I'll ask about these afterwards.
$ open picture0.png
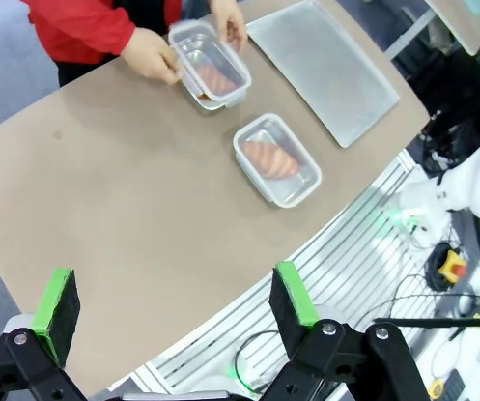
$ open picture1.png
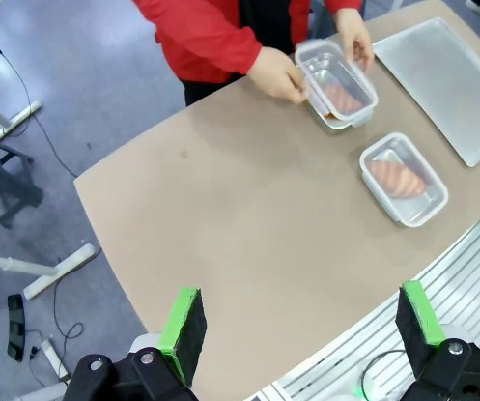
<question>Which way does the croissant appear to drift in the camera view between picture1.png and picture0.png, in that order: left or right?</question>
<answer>left</answer>
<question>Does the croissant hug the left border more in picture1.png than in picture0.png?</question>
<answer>no</answer>
